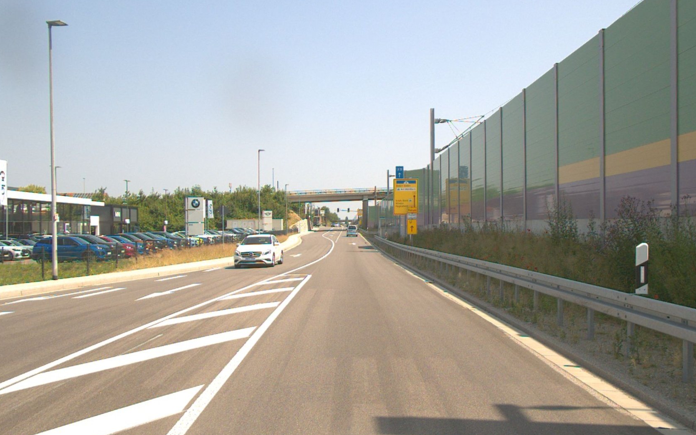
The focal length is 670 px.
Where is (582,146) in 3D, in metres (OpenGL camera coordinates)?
(6.50, 1.88, -18.58)

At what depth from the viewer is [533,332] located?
9.99 m

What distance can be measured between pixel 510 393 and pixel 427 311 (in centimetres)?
659

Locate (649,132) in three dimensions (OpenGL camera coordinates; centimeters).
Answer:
(651, 175, -1444)

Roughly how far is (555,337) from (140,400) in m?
5.69

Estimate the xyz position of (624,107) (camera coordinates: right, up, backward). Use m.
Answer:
(6.50, 2.46, -15.72)

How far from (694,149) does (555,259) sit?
13.6ft

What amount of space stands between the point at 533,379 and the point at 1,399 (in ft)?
16.7

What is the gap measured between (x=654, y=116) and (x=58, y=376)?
1239cm

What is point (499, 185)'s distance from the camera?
2873cm

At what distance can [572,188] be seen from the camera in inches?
765

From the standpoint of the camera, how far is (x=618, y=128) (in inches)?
633

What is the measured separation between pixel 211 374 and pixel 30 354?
9.75 feet

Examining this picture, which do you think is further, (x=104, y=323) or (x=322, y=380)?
(x=104, y=323)

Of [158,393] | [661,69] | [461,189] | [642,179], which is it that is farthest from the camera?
[461,189]

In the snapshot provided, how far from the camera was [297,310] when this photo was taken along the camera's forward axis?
12807 millimetres

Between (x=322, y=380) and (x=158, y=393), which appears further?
(x=322, y=380)

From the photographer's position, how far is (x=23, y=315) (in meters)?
13.6

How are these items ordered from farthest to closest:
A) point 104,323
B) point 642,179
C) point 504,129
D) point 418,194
point 418,194 → point 504,129 → point 642,179 → point 104,323

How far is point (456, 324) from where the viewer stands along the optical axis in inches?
427

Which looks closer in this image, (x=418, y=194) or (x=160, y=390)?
(x=160, y=390)

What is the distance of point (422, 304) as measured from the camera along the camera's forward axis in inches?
557

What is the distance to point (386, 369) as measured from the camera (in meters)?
7.28
